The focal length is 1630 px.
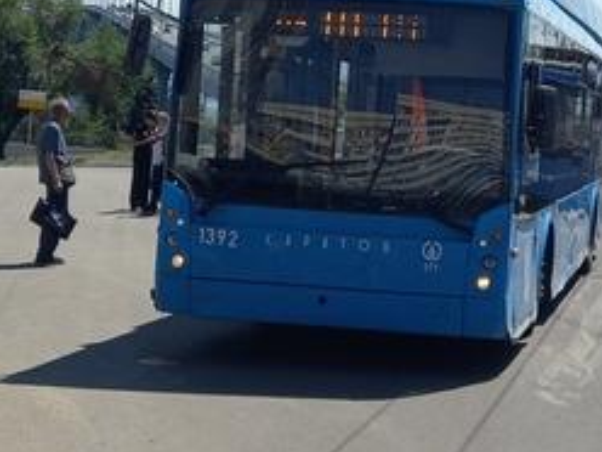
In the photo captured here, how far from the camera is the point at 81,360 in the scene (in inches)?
472

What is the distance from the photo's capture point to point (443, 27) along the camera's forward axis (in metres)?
11.5

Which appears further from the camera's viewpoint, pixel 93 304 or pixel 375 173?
pixel 93 304

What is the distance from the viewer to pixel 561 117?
44.9 feet

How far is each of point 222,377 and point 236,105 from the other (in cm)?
190

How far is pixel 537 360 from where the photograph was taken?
12.7m

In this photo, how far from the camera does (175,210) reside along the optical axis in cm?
1164

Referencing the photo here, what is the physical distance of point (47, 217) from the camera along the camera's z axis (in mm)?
18532

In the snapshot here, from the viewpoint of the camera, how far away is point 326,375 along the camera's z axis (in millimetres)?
11654

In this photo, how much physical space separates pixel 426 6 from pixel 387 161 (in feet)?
3.78

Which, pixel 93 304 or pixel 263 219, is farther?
pixel 93 304

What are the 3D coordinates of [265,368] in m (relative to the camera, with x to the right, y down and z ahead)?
(-0.25, 1.02, 11.91)

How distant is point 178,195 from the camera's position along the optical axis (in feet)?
38.1

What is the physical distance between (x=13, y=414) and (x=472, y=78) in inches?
154

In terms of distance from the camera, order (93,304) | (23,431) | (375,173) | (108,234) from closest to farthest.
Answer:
(23,431) < (375,173) < (93,304) < (108,234)

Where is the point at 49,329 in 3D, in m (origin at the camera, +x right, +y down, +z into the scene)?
(-2.03, 0.83, 13.62)

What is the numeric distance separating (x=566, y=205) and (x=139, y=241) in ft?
29.7

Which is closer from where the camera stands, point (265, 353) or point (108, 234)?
point (265, 353)

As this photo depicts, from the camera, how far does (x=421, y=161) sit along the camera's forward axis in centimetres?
1132

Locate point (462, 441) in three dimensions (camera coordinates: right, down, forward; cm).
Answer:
(92, 123, 933)

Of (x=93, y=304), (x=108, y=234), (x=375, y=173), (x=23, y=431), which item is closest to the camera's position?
(x=23, y=431)

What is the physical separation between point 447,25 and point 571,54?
3349 mm

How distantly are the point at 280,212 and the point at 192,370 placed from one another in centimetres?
130
